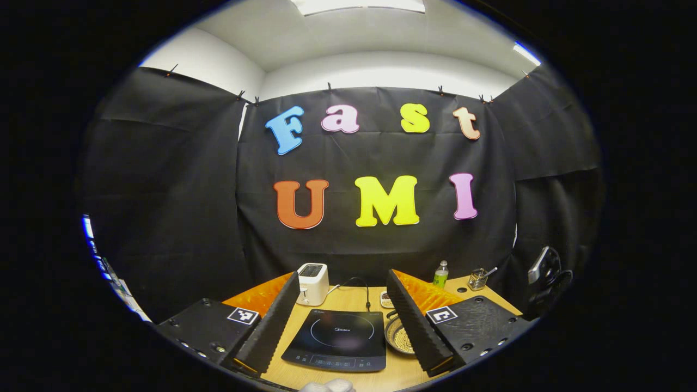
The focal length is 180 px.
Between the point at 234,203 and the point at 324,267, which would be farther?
the point at 234,203

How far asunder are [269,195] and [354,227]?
0.513 m

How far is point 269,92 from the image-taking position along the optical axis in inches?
45.03

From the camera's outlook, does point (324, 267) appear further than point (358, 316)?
Yes

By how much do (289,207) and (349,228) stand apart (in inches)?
13.67

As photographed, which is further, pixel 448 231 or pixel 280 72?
pixel 280 72

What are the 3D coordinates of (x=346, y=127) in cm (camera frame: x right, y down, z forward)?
(-0.5, -47.0, 93.4)

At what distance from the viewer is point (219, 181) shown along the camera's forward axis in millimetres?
785

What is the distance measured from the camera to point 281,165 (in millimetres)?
941

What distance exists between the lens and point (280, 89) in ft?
3.727

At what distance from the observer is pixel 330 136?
930 mm

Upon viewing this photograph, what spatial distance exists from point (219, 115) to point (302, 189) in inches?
31.01

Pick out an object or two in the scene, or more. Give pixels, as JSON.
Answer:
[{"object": "induction cooktop", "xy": [338, 341]}]

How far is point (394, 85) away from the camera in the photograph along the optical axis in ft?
3.224

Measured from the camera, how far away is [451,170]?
2.811ft

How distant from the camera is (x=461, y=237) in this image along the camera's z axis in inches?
32.09

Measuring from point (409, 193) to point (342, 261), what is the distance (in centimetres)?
53.7

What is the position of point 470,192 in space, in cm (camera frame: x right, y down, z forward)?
(71.1, -4.0, 82.0)
